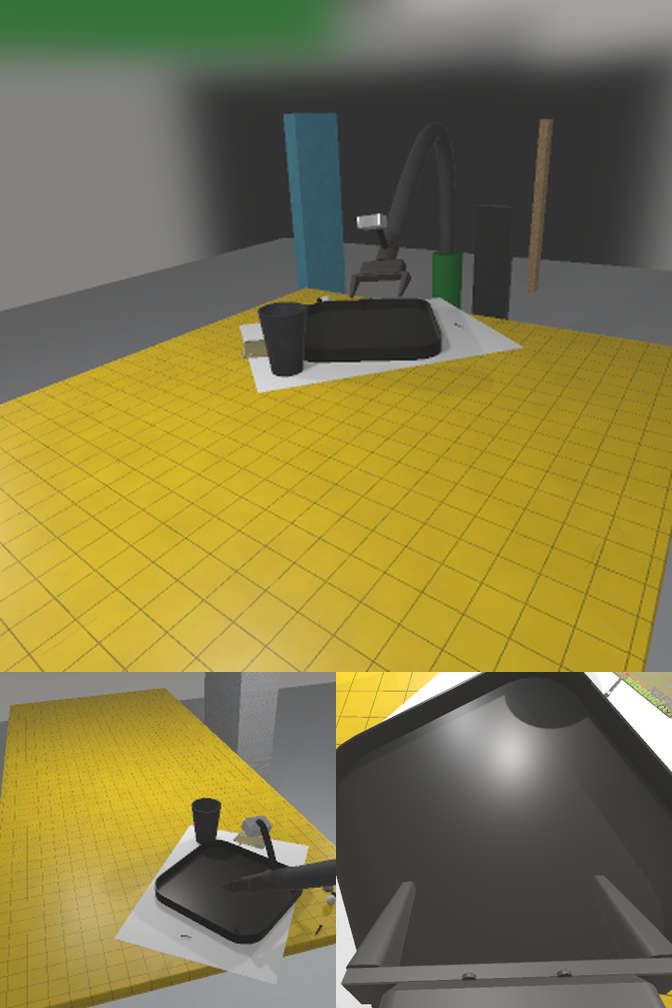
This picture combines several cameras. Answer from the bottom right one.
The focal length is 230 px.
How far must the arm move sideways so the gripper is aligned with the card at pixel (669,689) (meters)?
0.167 meters right
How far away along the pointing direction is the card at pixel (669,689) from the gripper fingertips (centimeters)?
16.5 centimeters
